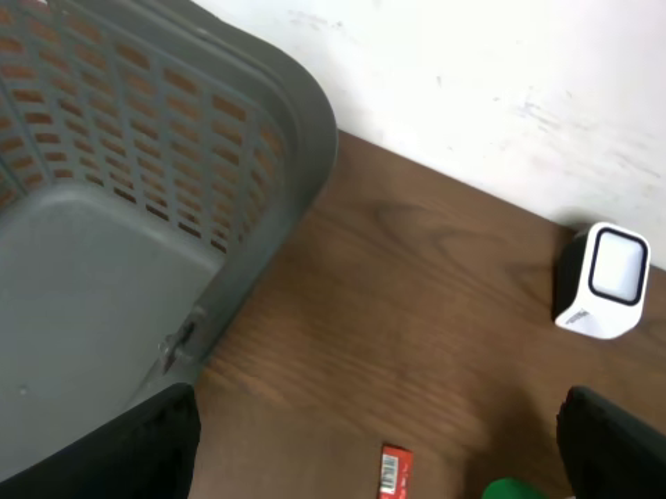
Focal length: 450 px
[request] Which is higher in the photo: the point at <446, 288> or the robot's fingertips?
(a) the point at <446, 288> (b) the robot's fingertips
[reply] (a)
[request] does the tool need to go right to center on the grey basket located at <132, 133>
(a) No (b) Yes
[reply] (a)
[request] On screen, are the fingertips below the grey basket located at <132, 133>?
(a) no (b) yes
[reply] (b)
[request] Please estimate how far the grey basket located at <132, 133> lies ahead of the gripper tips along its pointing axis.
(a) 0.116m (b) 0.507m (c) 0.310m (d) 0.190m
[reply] (c)
